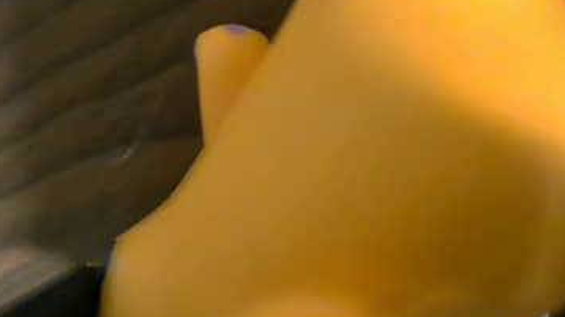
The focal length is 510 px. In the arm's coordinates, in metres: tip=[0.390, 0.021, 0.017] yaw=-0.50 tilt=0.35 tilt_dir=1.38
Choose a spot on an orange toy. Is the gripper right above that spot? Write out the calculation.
Orange toy: pixel (474, 112)
Where the gripper would land: (331, 239)
Offset right in the picture ≈ 0.023 m
Offset up in the picture ≈ 0.037 m
Picture right, in the arm's axes = (cos(yaw), sin(yaw)) = (cos(-0.50), sin(-0.50)) = (0.878, -0.479)
Picture up, in the arm's axes = (-sin(yaw), cos(yaw)) = (0.479, 0.878)
Move = offset right * picture right + offset up * picture up = 0.023 * (0.878, -0.479) + 0.037 * (0.479, 0.878) = (0.038, 0.021) m
Goal = tip + move = (0.390, 0.021) + (0.038, 0.021) = (0.428, 0.042) m
Distance to move = sqrt(0.038^2 + 0.021^2) = 0.043 m
Lined up (within 0.02 m)? 0.043 >= 0.02, so no
